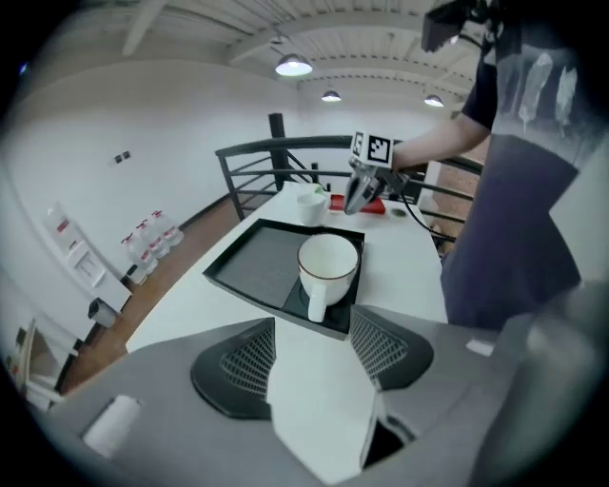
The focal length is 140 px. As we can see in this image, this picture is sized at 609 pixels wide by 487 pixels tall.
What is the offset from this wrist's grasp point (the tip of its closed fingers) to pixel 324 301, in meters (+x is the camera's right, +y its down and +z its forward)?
(0.010, 0.018, 0.046)

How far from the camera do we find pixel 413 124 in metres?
2.461

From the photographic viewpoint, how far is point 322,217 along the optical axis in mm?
408

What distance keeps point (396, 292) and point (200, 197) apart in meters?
2.815

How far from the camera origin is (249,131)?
8.126ft

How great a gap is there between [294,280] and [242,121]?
11.113ft

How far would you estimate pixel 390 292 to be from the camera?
0.248 meters

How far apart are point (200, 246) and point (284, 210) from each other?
5.743 feet

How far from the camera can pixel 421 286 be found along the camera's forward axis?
0.810 ft

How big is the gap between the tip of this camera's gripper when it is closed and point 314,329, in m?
0.128

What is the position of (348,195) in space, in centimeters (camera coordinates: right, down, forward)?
(10.9, -11.9, 36.6)

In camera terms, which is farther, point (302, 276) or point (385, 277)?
point (385, 277)

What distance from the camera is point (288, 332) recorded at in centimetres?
20.9

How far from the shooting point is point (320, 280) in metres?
0.155

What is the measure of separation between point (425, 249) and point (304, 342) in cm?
37.4

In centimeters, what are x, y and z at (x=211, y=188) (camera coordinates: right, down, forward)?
(-171.7, -91.7, 219.8)

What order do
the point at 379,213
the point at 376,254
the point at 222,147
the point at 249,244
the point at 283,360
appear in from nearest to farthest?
1. the point at 283,360
2. the point at 376,254
3. the point at 249,244
4. the point at 379,213
5. the point at 222,147

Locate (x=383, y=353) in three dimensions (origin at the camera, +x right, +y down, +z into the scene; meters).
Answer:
(0.047, 0.071, 0.069)

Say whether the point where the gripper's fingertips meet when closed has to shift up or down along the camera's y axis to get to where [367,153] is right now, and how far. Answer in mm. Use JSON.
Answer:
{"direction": "up", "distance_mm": 234}

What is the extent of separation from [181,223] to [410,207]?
2779 mm

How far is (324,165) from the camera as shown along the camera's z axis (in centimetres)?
353.6

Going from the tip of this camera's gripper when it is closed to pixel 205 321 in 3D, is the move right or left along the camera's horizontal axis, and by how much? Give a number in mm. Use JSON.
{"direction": "left", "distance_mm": 205}

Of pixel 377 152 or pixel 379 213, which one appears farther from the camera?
pixel 379 213

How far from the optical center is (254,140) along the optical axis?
2.672 meters

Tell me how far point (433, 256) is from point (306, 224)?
357 millimetres

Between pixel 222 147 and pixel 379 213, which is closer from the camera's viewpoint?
pixel 379 213

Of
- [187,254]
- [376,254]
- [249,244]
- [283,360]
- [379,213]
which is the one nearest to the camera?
[283,360]
